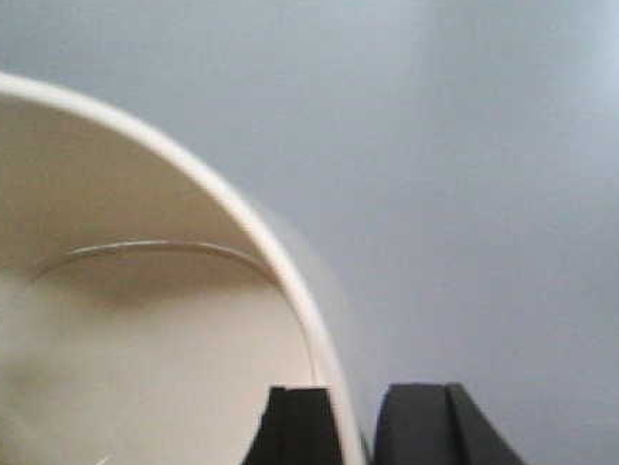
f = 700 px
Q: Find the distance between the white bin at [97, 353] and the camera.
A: 0.17 metres
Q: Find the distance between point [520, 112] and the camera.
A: 1.52 metres
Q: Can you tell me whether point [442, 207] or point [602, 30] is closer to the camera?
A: point [442, 207]
